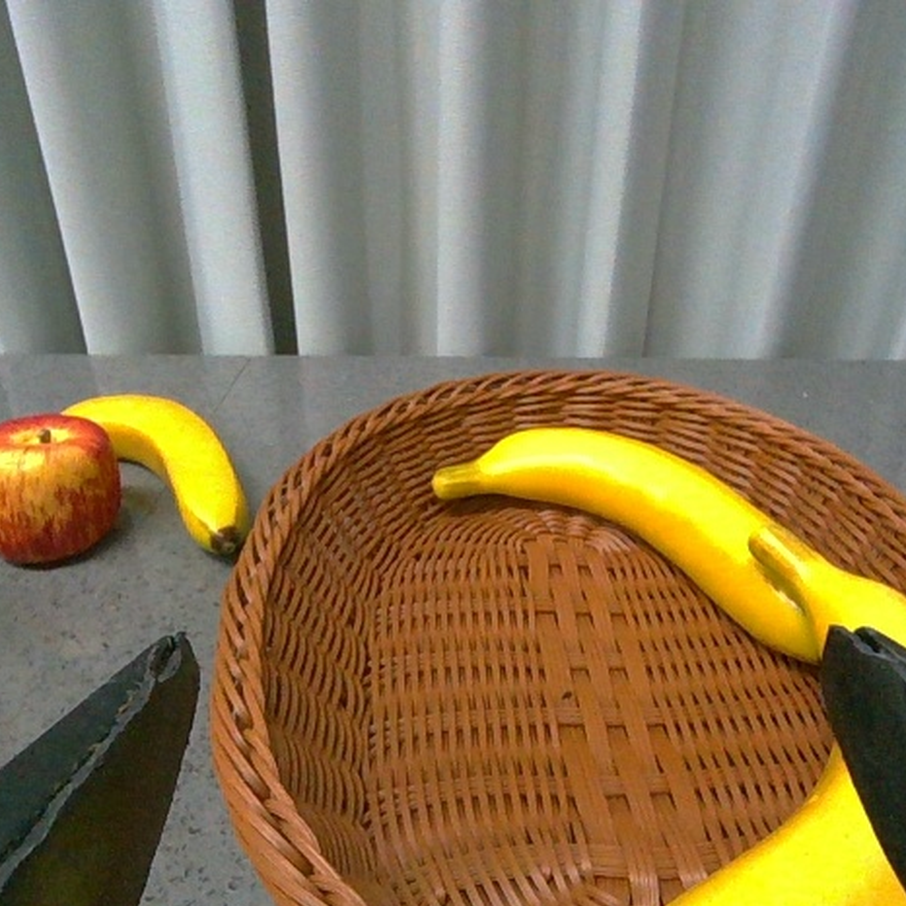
- which direction does the red apple need to be dragged to reach the basket located at (488, 718), right or left?
= right
- Keeping the yellow banana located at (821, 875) where it is, which way must the basket located at (488, 718) be moved to reach it, right or left?
= right
- Is the basket located at (488, 718) a place that the yellow banana reaches by moving closer to the camera or farther from the camera?
= farther
- If the robot picked up the yellow banana and carried it to the red apple, would that object end up farther from the camera or closer to it than where it started?
= farther
- Judging by the image, which way, down or up, should the red apple go to reach the basket located at (488, 718)?
= down
